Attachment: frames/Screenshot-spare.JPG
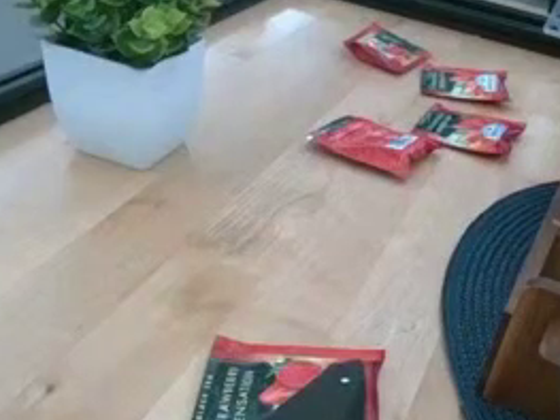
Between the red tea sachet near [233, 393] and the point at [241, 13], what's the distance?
about 0.482 m
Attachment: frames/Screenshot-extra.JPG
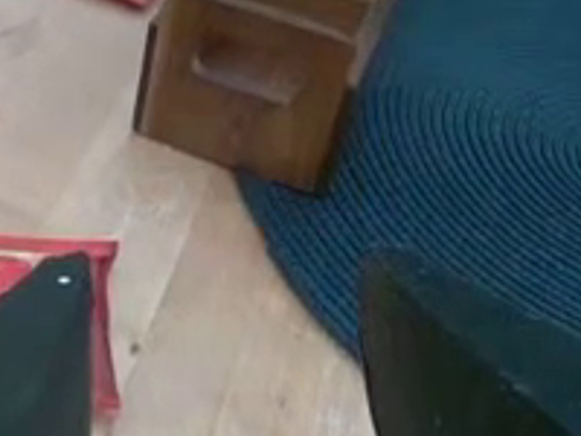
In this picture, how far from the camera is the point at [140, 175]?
about 0.348 m
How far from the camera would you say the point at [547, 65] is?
about 0.496 m
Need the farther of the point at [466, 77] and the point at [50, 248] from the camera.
the point at [466, 77]
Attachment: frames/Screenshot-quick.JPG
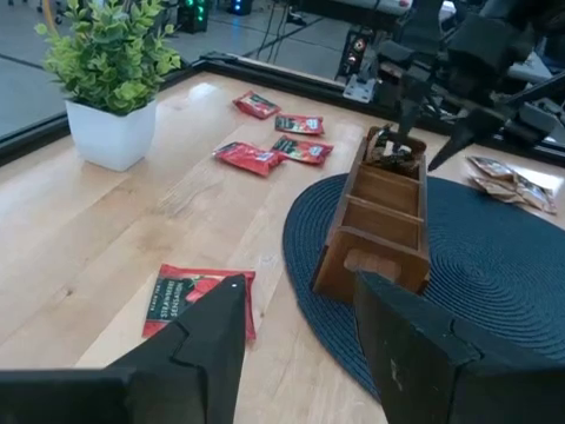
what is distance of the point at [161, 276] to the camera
about 0.293 m
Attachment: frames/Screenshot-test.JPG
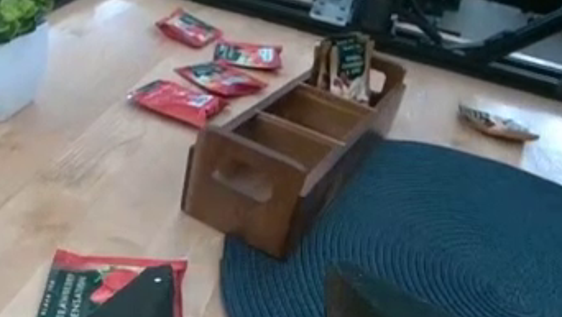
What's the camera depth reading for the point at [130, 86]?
about 0.484 m
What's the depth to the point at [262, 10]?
about 0.739 m
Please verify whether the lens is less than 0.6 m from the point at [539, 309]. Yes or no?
yes
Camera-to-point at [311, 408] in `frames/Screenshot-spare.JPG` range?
about 0.084 m
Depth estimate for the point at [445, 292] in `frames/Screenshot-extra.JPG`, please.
about 0.094 m
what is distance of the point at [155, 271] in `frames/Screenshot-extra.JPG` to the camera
about 0.315 m
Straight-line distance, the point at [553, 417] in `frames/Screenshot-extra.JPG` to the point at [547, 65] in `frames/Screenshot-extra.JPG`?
about 0.448 m
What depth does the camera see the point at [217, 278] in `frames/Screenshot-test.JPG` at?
about 0.309 m
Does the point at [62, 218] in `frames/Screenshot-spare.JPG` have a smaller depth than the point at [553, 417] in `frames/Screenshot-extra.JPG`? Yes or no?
no
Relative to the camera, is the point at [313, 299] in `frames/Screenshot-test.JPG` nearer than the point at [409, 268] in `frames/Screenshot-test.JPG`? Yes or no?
yes
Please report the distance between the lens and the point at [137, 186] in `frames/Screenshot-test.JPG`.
about 0.361 m
